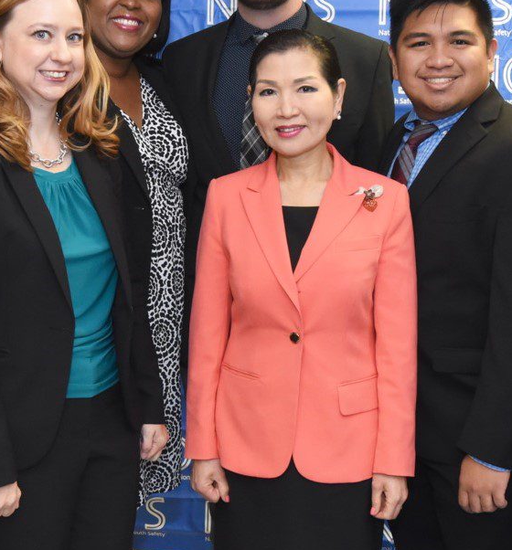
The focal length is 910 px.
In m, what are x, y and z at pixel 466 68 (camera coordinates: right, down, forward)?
(0.48, -0.48, 2.06)

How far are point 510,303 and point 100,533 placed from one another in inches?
40.4

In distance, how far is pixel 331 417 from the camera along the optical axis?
2023 mm

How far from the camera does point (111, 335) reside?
201 cm

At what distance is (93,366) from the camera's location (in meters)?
1.94

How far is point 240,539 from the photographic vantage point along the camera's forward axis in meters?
2.14

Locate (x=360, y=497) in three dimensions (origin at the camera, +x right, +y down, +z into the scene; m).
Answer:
(0.24, 0.51, 2.07)

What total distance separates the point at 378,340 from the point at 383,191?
13.3 inches

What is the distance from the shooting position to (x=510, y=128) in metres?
2.03

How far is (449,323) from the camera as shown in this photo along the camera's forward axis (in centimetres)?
206

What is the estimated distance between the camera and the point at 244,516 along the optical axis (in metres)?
2.12

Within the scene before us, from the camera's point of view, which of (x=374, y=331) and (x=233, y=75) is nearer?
(x=374, y=331)

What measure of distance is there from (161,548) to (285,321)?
2.13 m

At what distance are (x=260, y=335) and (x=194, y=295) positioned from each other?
214 mm

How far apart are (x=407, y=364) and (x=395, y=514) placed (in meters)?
0.36

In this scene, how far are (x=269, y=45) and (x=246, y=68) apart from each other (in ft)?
1.66

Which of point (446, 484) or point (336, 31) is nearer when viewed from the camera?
point (446, 484)

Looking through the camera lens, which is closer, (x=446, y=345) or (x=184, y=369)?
(x=446, y=345)

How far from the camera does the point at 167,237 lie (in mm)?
2418

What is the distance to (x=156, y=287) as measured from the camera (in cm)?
241

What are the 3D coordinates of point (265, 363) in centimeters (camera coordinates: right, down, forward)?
(2, 20, 203)
